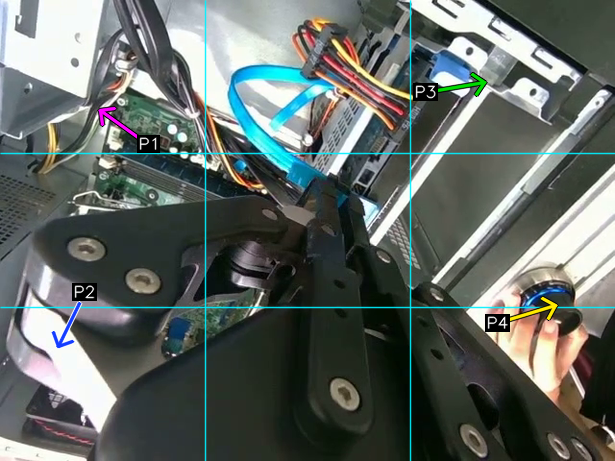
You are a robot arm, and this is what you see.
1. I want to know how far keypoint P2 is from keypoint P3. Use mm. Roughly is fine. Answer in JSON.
{"result_mm": 178}
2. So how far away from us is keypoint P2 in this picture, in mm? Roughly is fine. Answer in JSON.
{"result_mm": 66}
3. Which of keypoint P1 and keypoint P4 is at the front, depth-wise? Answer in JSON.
{"result": "keypoint P1"}
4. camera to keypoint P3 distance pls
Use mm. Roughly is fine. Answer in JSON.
{"result_mm": 165}
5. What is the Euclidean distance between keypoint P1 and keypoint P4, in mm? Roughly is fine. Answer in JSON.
{"result_mm": 476}
